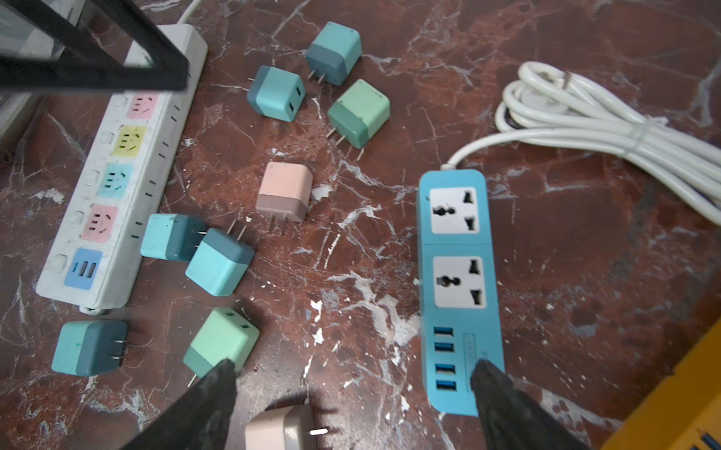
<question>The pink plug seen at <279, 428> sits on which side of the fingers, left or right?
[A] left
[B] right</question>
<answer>A</answer>
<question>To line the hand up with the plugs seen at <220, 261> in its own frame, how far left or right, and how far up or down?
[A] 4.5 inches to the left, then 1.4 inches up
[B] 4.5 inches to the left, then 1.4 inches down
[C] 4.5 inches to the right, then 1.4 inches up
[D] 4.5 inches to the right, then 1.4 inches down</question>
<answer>B</answer>
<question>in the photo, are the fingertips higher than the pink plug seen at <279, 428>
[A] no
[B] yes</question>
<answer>B</answer>
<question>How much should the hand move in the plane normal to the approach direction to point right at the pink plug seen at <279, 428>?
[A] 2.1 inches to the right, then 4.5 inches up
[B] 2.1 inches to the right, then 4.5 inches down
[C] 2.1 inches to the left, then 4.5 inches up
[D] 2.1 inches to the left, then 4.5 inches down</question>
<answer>D</answer>
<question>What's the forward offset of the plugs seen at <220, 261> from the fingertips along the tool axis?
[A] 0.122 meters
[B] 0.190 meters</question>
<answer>A</answer>
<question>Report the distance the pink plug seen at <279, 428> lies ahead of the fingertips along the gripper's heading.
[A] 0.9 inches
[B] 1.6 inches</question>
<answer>B</answer>
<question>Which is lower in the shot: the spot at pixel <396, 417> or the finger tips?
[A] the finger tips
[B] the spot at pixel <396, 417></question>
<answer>B</answer>
